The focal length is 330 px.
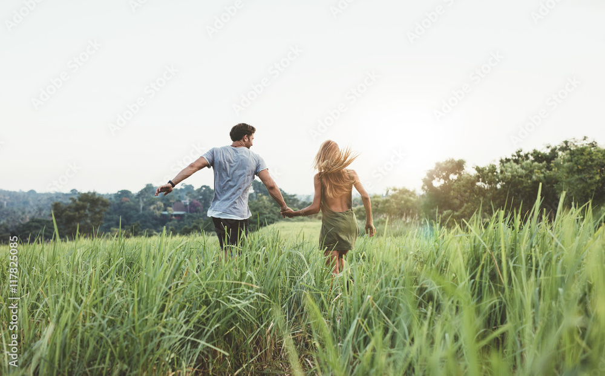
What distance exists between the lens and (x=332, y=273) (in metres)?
3.12

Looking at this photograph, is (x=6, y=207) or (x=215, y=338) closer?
(x=215, y=338)

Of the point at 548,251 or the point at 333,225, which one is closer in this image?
the point at 548,251

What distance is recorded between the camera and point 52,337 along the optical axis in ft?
6.05

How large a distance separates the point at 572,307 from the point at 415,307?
819 mm

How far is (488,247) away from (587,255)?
61cm

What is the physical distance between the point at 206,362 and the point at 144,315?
0.55 meters

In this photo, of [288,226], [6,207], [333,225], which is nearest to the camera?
[333,225]

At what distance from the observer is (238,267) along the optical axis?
8.84 ft

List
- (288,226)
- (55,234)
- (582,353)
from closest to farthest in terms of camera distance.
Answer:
(582,353) < (55,234) < (288,226)

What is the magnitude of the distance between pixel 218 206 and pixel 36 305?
2107 mm

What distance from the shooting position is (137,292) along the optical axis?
217 cm

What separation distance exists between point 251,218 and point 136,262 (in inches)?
1252

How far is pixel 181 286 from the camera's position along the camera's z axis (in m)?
2.16

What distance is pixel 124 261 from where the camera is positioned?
3.13m

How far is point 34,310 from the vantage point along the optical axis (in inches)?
98.3

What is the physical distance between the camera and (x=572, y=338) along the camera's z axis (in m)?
1.70

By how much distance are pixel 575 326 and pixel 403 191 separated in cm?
2925

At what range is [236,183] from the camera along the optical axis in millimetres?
4438

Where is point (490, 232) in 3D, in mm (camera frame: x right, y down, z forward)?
(1577, 375, 2736)

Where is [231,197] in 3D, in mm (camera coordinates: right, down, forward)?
(-956, 130, 4398)

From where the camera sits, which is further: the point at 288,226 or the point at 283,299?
the point at 288,226

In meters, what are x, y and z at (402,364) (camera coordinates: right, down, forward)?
(0.51, 0.90, 1.67)
